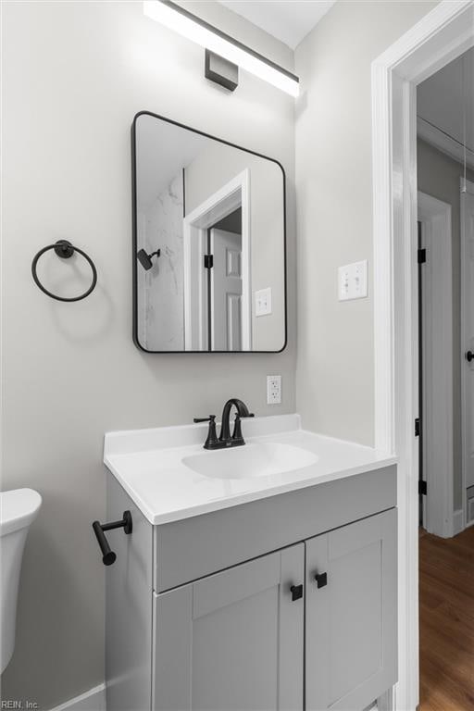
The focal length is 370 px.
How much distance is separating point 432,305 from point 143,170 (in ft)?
6.76

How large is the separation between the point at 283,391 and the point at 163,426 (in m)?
0.54

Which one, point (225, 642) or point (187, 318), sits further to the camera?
point (187, 318)

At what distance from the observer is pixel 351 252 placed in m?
1.33

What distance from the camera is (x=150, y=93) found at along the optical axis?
1271 mm

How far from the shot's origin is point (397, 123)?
121 centimetres

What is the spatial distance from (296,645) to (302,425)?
0.78 m

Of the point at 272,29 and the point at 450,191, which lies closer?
the point at 272,29

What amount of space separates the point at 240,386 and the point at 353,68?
1.22m

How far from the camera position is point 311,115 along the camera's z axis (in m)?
1.51

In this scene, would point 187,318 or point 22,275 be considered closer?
point 22,275

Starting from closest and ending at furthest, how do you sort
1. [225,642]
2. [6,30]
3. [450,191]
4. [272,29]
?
[225,642], [6,30], [272,29], [450,191]

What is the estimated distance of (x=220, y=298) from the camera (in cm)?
139

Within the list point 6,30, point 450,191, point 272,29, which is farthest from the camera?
point 450,191

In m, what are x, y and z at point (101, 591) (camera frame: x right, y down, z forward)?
(-0.43, 0.75, 1.18)

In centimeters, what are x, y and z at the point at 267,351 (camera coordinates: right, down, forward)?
(12, -2, 148)

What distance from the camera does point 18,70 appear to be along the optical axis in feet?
3.49

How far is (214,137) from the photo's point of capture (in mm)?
1385

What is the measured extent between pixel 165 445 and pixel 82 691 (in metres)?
0.78

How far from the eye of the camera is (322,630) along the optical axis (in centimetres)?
98

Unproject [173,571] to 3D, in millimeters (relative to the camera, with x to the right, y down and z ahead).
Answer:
(-130, 443, 760)

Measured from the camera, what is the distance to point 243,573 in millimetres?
844

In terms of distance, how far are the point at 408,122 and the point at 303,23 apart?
690 millimetres
